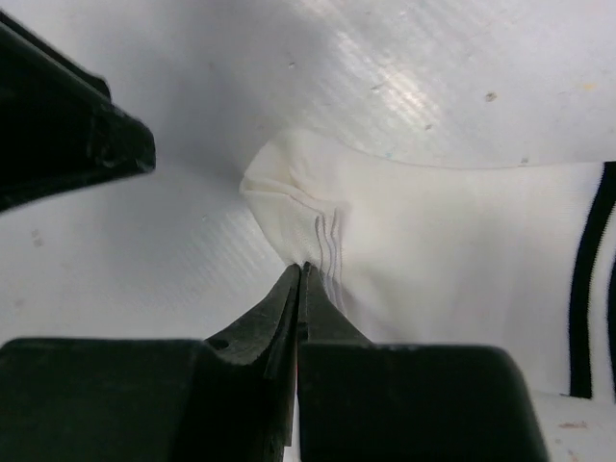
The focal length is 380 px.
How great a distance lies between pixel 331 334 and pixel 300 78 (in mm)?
106

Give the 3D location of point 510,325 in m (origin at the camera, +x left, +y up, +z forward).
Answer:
(-0.072, -0.036, 0.139)

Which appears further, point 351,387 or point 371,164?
point 371,164

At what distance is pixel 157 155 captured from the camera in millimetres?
171

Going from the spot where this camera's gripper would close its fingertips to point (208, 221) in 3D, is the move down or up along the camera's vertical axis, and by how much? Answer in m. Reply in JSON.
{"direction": "up", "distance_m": 0.022}

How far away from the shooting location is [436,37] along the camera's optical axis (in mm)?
134

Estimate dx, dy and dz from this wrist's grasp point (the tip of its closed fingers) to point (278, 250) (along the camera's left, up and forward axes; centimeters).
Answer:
(1.0, 0.9, 1.0)

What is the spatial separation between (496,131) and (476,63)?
25 mm

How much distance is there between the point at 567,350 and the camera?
135 millimetres

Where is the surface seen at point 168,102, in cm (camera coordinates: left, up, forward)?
(6.5, 5.6, 16.6)

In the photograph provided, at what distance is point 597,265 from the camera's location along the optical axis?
0.423 feet

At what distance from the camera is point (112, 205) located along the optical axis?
7.13 inches

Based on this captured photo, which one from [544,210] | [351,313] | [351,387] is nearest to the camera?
[351,387]

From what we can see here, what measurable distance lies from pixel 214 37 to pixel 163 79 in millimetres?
30

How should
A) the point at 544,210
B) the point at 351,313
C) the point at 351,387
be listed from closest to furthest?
the point at 351,387 < the point at 544,210 < the point at 351,313

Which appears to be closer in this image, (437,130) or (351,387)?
(351,387)

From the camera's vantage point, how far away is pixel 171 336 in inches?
7.12

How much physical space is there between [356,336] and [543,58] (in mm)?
114

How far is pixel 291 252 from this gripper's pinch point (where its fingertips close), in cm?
1.3

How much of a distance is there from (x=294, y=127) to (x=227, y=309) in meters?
0.085

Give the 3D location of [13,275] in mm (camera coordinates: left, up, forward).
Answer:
(165, -26, 205)

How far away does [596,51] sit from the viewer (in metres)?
0.122

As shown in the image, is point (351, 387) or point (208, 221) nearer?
point (351, 387)

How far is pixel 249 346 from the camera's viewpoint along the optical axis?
73 millimetres

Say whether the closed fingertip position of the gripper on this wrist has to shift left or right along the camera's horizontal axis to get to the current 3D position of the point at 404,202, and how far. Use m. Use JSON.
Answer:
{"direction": "right", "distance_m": 0.039}

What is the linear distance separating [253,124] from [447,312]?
0.353 ft

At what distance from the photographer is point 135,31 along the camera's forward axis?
0.546 feet
